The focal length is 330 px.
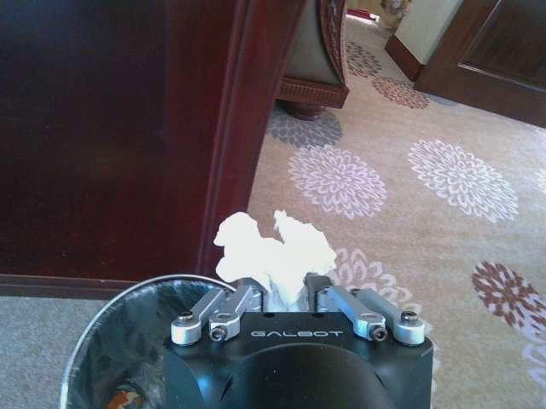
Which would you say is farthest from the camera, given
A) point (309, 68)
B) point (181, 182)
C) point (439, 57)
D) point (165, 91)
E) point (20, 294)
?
point (439, 57)

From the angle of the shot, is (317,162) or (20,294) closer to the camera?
(20,294)

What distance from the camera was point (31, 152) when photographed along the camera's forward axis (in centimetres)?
42.6

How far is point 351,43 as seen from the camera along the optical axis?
1.968 meters

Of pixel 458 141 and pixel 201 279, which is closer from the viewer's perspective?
pixel 201 279

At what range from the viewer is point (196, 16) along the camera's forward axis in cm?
34.7

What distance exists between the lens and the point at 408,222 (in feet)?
3.273

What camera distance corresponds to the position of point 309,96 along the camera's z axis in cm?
114.2

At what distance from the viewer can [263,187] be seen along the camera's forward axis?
0.946 metres

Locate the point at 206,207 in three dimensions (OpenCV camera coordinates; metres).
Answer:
(-0.099, 0.001, 0.528)

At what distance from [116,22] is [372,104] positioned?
1.326 meters

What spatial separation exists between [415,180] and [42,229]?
1.087 meters

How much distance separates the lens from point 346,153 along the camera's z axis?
116.7cm

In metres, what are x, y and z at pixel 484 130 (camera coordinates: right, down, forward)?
(1.032, -0.366, 1.592)

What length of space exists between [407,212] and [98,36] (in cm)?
93.5

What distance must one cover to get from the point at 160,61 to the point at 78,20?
85 mm

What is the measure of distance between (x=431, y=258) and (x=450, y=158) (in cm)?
60.0

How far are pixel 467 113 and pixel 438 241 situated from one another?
105.9 cm

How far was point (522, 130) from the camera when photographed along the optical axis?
5.636 ft

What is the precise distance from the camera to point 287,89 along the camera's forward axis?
3.649 feet

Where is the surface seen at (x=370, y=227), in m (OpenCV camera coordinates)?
(0.287, 0.058, 0.946)

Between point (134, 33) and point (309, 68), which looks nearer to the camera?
point (134, 33)

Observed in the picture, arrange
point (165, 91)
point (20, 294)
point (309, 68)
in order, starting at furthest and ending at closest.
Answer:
point (309, 68) > point (20, 294) > point (165, 91)
